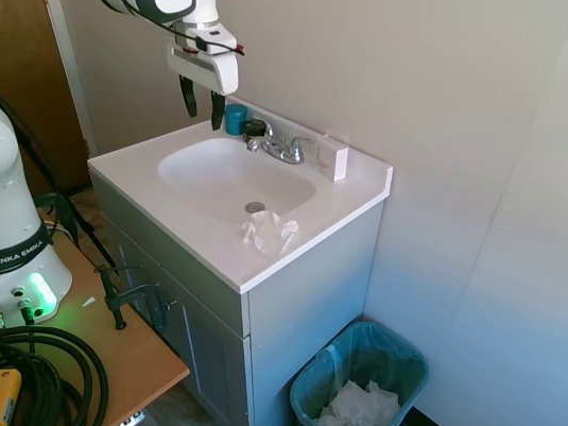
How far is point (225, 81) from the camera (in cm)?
79.7
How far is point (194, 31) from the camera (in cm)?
76.8
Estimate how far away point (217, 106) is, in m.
0.864
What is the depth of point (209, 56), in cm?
77.9
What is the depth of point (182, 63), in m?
0.866
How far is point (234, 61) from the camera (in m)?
0.797
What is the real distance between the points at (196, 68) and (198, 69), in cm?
0.4
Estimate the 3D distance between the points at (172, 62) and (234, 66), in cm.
17.6
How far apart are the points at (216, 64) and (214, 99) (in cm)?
8.7
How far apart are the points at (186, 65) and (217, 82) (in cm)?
10.2
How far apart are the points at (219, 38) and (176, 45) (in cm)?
13.2
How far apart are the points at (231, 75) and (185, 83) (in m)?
0.154
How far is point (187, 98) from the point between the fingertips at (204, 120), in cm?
6.0
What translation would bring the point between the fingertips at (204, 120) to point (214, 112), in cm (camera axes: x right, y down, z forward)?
3.6, -0.5, -6.0
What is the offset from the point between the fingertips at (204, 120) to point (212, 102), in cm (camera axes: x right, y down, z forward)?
3.3, -2.3, -7.0
